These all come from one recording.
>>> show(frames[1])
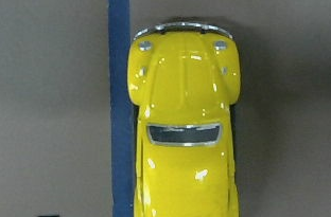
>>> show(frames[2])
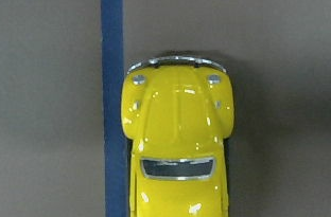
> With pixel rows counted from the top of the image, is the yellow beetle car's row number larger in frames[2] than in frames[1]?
yes
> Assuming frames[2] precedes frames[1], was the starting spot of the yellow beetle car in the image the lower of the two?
yes
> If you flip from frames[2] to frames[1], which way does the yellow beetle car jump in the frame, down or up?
up
